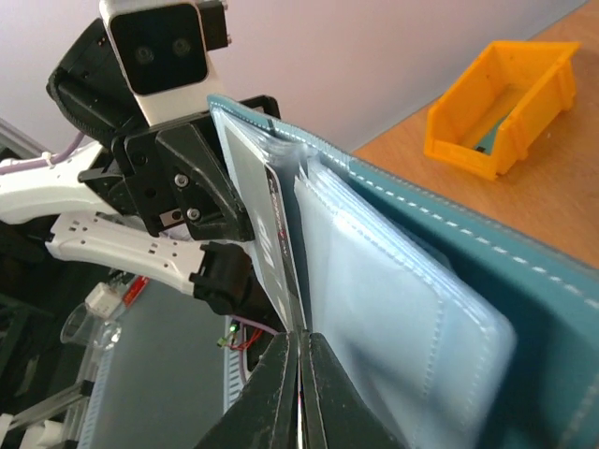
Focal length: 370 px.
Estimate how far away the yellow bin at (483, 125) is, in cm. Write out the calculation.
Real span ≈ 13.3 cm
Edge pixels: (469, 68), (539, 134)
Span in pixels = √((539 − 469)² + (134 − 68)²) = 96 px
Distance from the camera = focal length × real span / span in pixels = 370 × 13.3 / 96 = 51.3 cm
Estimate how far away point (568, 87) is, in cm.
45.6
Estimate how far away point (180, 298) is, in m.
0.772
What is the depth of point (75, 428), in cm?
72.9
